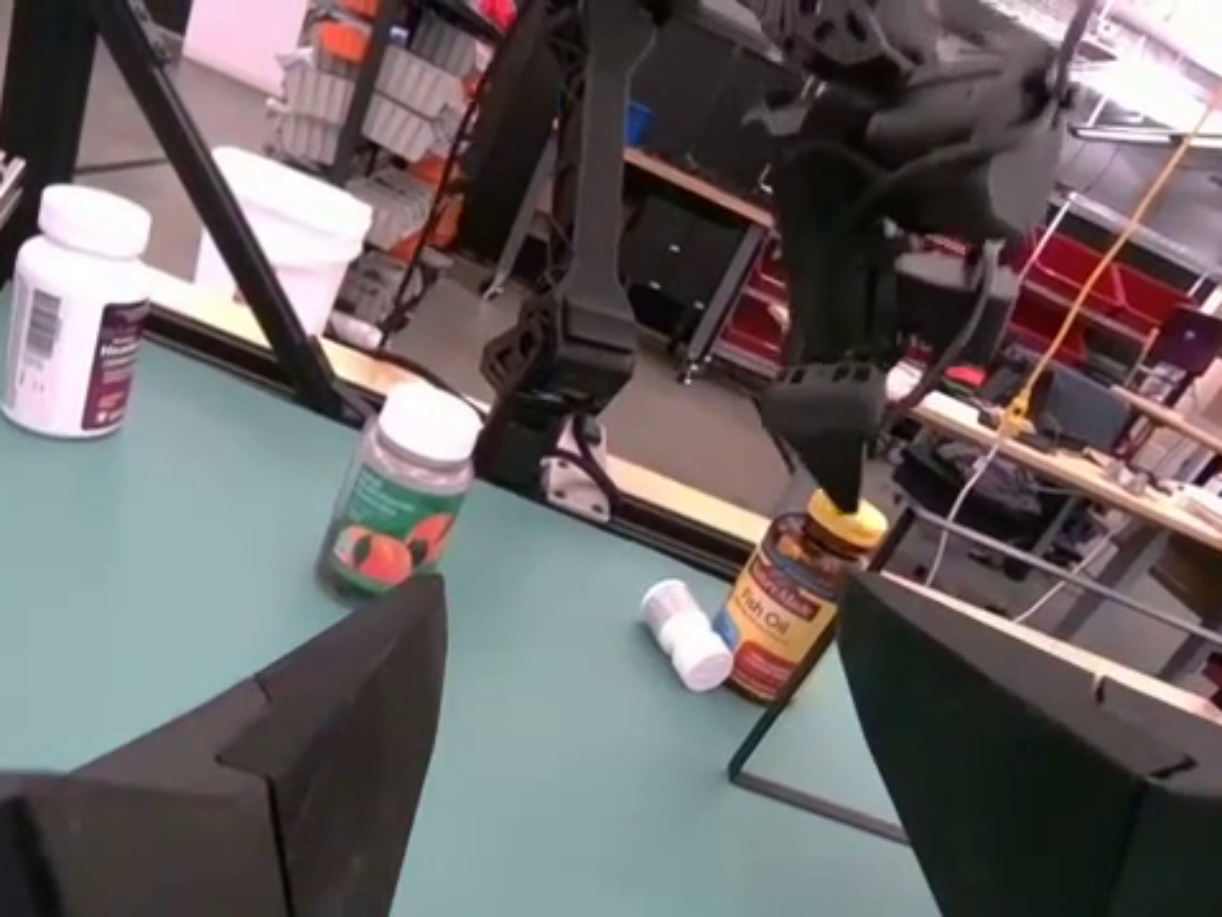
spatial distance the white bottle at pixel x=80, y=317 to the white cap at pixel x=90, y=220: 5cm.
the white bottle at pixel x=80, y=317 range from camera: 43cm.
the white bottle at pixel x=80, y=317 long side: 14cm.
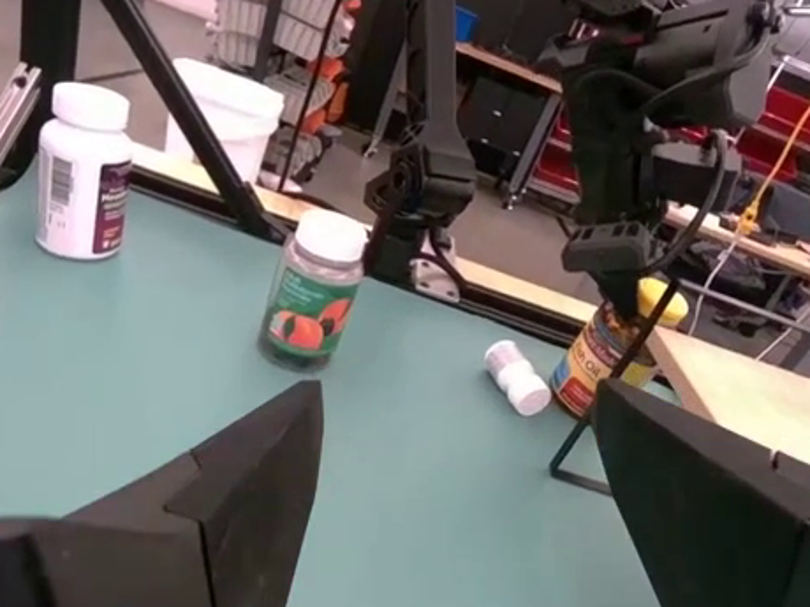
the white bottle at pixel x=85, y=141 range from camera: 42cm.
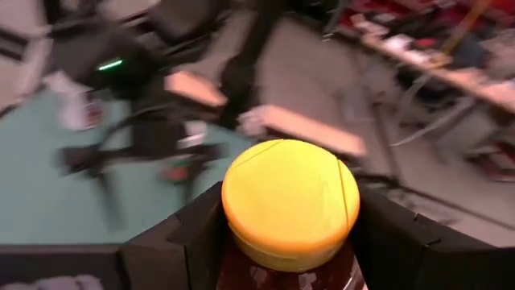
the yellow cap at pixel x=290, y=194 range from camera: 8cm.
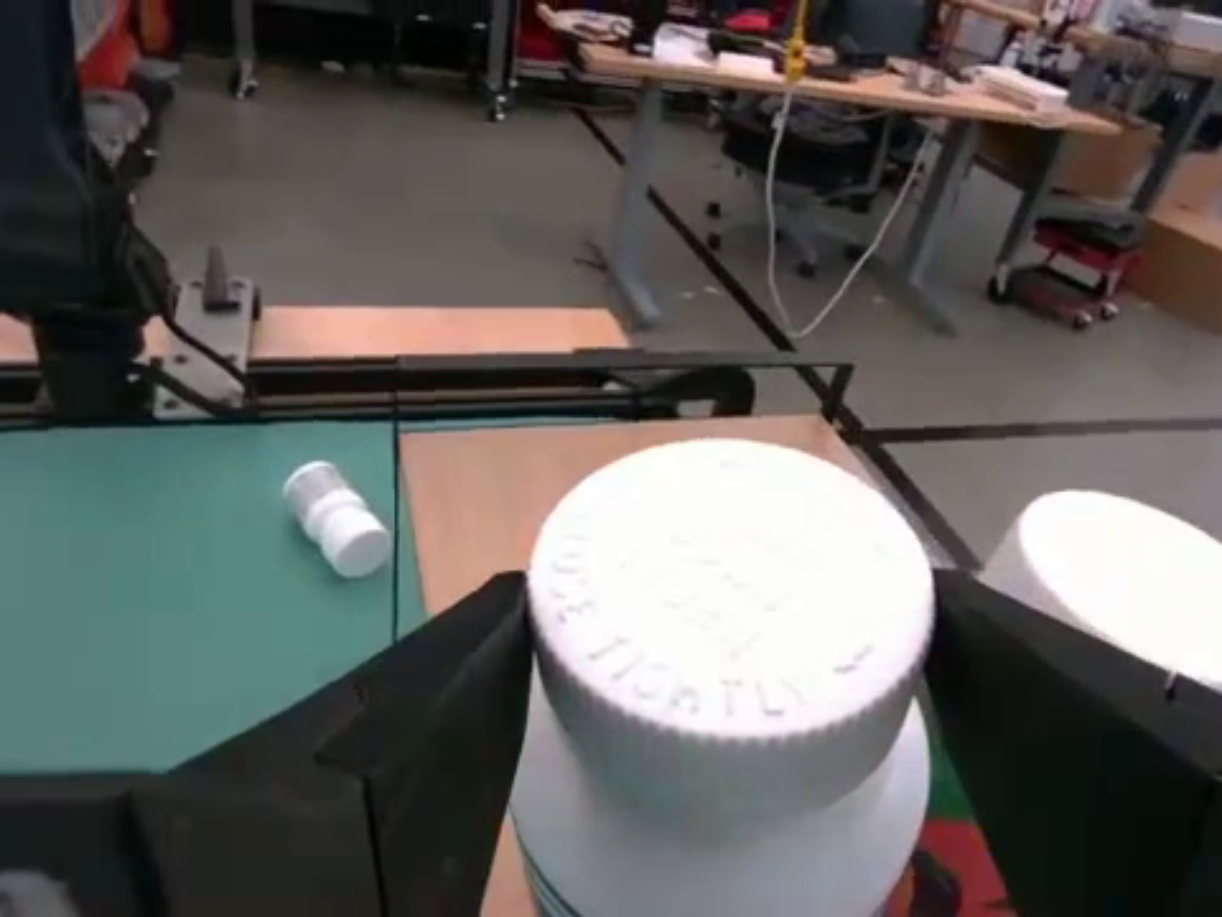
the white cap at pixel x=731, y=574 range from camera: 10cm.
